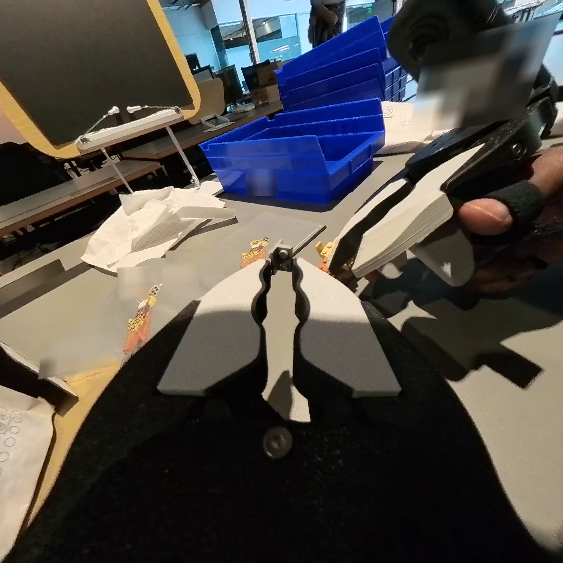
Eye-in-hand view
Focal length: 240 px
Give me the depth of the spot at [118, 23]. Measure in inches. 17.4 inches
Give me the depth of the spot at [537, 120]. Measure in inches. 4.5 inches
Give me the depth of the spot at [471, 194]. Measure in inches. 4.6 inches
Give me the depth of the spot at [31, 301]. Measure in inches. 14.2 inches
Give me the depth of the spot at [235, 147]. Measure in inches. 16.3 inches
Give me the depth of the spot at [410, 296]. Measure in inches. 8.5 inches
